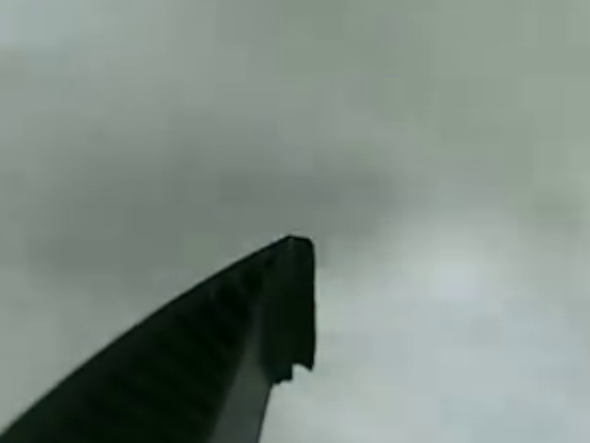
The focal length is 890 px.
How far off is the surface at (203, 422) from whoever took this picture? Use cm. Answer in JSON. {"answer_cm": 10.0}
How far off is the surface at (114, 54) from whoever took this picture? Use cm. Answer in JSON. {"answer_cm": 17.3}
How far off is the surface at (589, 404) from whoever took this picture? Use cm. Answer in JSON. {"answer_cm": 17.6}
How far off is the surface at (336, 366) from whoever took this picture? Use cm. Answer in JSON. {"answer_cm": 17.7}
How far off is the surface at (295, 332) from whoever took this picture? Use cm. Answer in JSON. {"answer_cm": 13.2}
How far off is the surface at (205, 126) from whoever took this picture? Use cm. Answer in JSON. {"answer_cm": 17.4}
